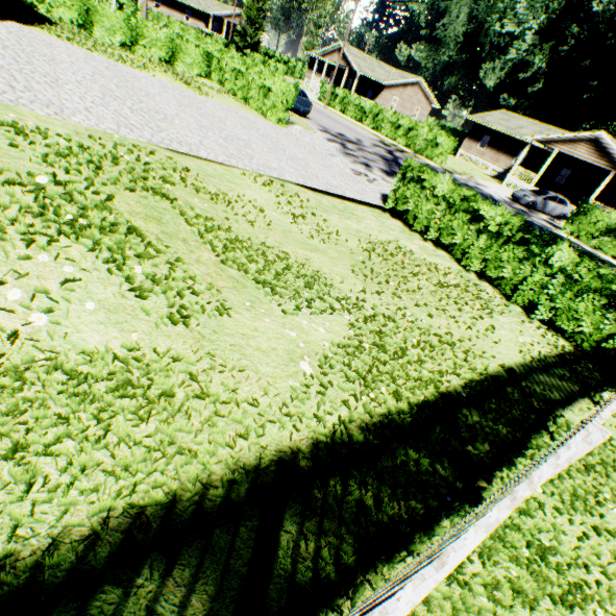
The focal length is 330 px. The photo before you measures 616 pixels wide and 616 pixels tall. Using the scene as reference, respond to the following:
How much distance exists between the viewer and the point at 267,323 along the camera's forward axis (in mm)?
3880

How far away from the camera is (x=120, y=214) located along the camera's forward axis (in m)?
3.68

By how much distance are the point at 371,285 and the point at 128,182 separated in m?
4.15

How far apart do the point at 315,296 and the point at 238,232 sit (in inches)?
65.3

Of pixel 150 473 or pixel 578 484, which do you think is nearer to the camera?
pixel 150 473

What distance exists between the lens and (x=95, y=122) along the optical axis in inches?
266

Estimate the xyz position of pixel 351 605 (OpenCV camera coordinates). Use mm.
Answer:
(266, 1781, 2037)

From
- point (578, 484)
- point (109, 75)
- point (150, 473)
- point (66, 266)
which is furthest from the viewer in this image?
point (109, 75)

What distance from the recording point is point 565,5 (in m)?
40.3

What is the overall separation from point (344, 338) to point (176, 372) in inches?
83.2

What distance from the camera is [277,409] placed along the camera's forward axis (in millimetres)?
2955

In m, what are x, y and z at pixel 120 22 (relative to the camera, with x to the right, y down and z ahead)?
(-10.90, -16.65, 19.21)

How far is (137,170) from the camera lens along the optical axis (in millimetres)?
5246

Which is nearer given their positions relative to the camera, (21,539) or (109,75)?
(21,539)

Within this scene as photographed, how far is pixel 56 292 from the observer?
2.74 m

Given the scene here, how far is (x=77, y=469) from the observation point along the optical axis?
1.95 m

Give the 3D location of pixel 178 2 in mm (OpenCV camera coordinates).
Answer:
(-22144, -52549, 56519)

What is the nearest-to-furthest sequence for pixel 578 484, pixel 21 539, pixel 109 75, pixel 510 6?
pixel 21 539
pixel 578 484
pixel 109 75
pixel 510 6

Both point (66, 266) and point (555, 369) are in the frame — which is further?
point (555, 369)

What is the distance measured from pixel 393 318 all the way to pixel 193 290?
3.13m

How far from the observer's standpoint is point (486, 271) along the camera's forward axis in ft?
30.1

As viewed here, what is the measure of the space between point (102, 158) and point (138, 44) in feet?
72.9

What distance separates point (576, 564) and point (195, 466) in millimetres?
3413
